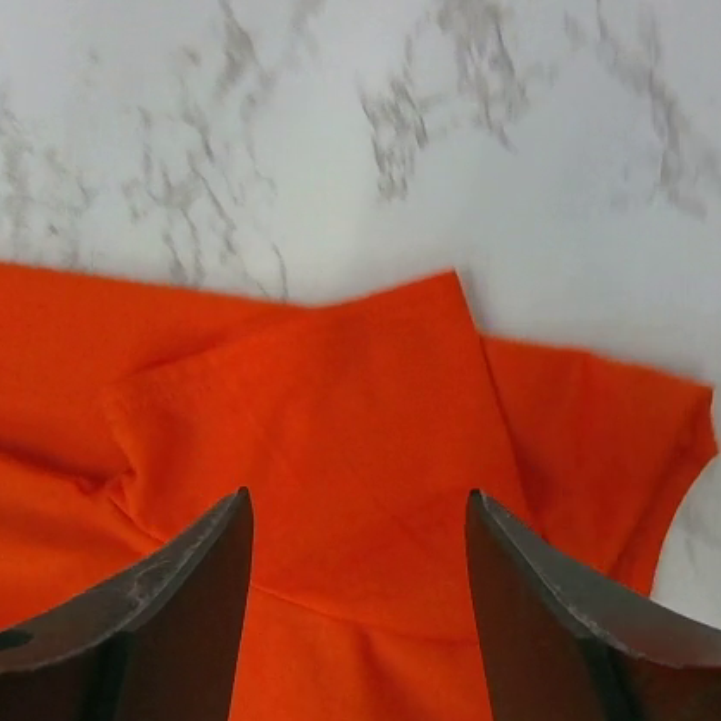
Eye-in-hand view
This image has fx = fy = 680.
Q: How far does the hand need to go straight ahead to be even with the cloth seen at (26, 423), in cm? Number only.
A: 10.4
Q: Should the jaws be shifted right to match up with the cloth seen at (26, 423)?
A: no
